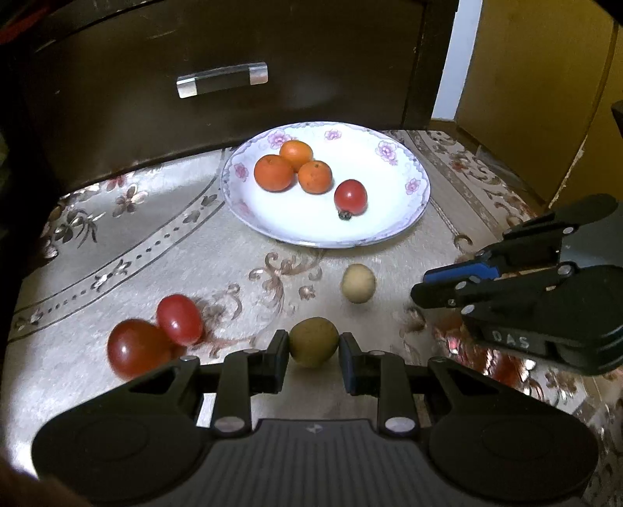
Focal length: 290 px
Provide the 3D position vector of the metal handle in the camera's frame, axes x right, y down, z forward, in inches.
(-3.4, -7.1, 8.7)
